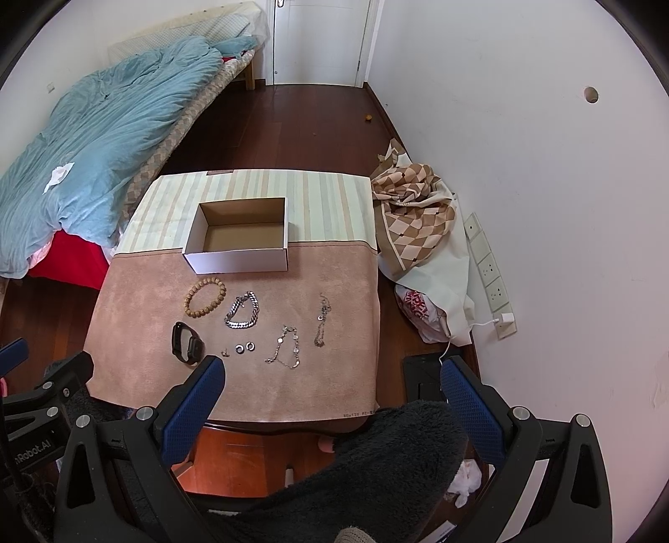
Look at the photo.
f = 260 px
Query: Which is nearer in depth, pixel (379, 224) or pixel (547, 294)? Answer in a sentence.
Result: Pixel (547, 294) is nearer the lens.
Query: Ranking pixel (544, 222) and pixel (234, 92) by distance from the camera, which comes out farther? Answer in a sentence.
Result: My answer is pixel (234, 92).
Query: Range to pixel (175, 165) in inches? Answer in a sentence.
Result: That's 47.3in.
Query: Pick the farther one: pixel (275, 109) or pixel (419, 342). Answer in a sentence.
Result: I think pixel (275, 109).
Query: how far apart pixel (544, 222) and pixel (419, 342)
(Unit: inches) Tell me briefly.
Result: 22.8in or so.
